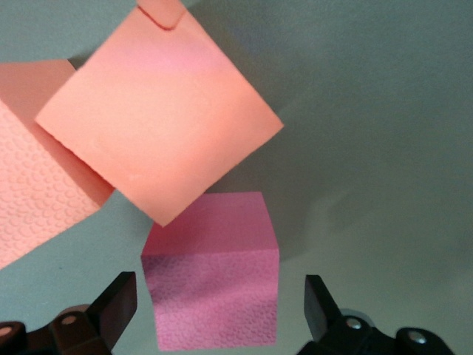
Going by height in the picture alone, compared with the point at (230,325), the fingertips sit higher.
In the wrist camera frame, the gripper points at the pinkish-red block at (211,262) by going up.
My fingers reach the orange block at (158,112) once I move 1.6 cm left, 9.1 cm up and 6.1 cm back.
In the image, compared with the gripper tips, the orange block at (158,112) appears higher.
